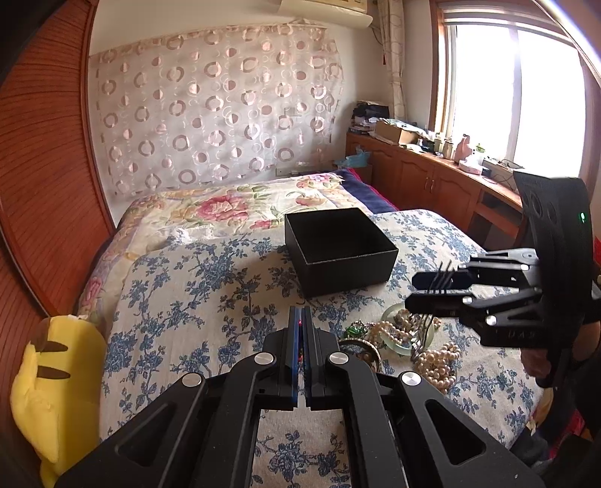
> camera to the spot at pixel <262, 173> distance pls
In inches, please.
82.3 inches
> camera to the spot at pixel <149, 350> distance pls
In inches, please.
8.5 inches
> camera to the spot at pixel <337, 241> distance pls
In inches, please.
15.3 inches
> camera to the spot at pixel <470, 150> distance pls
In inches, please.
46.8 inches
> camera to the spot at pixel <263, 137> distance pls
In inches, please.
74.5 inches
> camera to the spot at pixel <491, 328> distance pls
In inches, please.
3.7 inches
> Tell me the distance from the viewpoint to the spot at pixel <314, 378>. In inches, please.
2.8 inches
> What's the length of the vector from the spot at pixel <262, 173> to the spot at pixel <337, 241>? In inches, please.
75.2 inches
